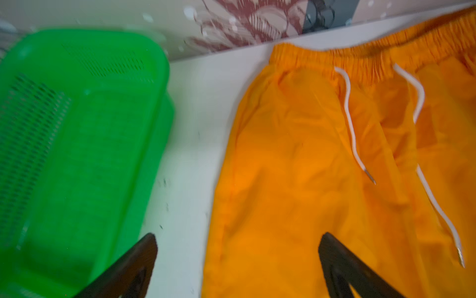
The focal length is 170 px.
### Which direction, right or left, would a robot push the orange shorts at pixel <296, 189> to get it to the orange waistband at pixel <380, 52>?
right

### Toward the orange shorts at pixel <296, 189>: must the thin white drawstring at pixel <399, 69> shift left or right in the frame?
left

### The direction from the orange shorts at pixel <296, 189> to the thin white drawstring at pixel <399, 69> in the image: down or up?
up

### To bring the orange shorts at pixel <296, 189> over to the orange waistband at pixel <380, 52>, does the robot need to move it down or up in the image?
up

